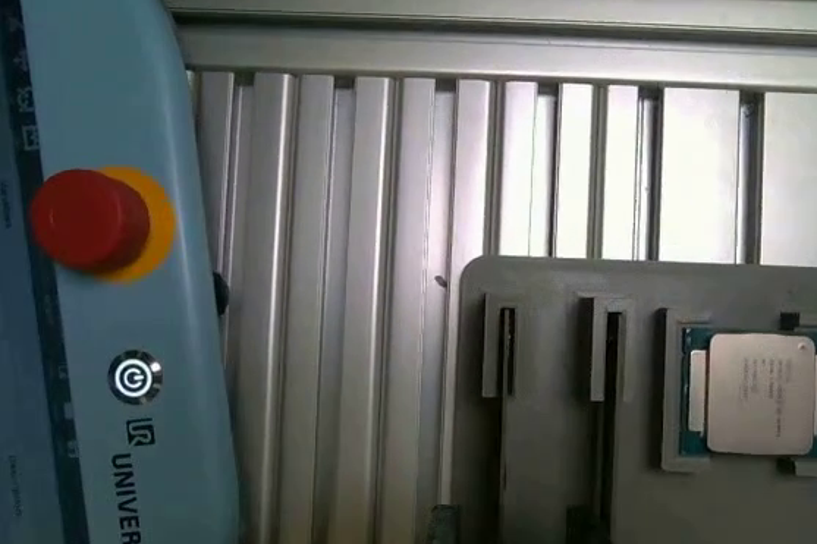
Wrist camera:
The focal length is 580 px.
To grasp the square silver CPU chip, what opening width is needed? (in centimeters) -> approximately 3.7 cm
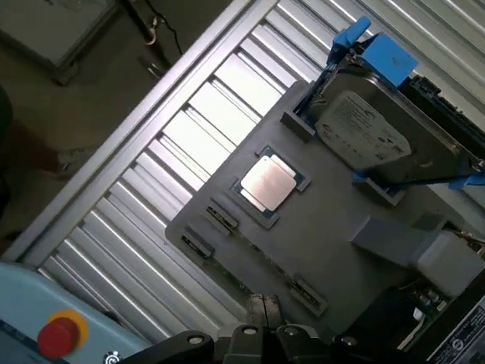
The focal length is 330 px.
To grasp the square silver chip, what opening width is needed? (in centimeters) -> approximately 4.8 cm
